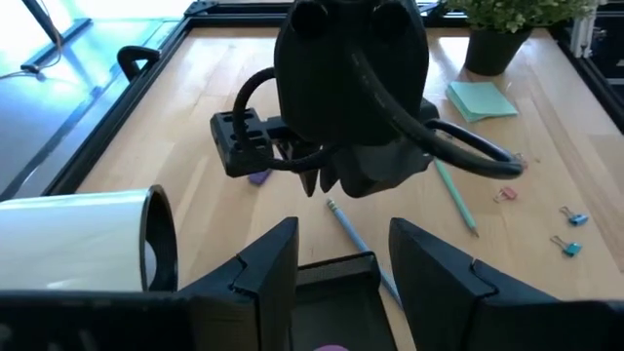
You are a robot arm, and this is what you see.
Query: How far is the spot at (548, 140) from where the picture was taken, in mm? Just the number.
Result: 415
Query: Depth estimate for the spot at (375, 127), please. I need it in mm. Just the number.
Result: 134
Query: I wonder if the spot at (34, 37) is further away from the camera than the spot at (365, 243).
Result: yes
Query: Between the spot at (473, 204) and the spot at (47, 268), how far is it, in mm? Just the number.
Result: 382
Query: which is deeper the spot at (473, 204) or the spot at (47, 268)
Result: spot at (473, 204)
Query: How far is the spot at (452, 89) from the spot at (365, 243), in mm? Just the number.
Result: 288
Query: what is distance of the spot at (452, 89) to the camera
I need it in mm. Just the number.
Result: 472
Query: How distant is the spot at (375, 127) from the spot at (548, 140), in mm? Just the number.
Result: 401
